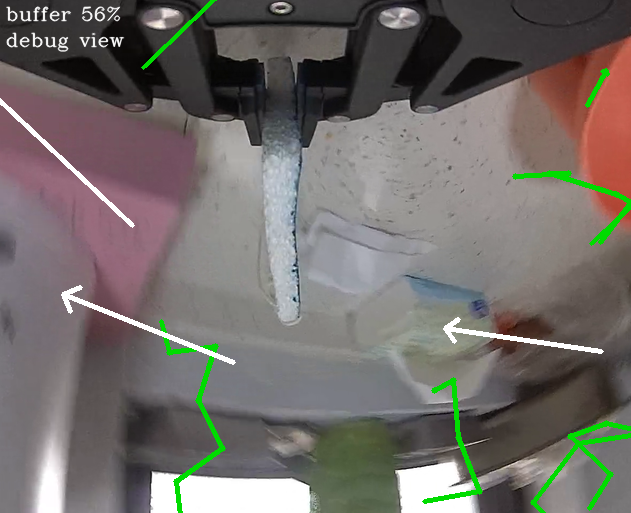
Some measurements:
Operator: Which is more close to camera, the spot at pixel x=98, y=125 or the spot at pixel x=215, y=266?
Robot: spot at pixel x=98, y=125
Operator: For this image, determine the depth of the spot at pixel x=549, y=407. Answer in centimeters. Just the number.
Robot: 47.5
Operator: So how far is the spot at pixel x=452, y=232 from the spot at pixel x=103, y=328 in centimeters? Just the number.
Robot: 25.8
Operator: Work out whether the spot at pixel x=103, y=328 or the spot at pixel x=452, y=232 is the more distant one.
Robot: spot at pixel x=452, y=232
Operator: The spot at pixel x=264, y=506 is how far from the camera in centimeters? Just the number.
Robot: 44.2
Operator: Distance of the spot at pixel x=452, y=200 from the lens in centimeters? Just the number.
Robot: 26.6
